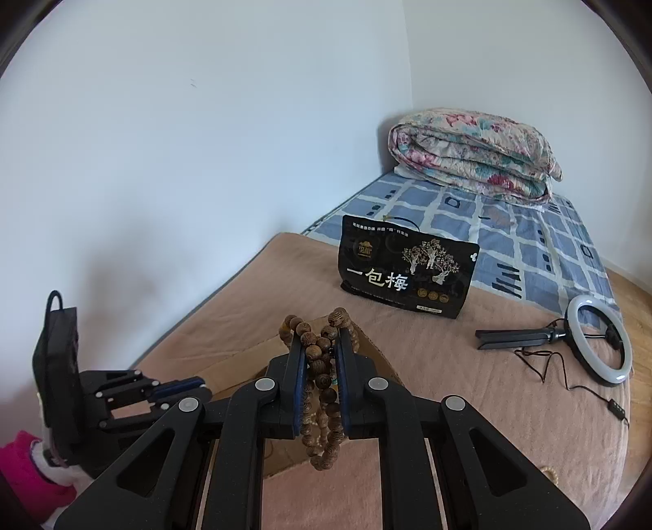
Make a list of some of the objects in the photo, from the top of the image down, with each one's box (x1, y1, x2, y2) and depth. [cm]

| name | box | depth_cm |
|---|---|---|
| folded floral quilt | [388, 108, 562, 206] | 69.6 |
| black snack bag | [338, 215, 480, 318] | 40.8 |
| cardboard box | [197, 317, 402, 477] | 32.8 |

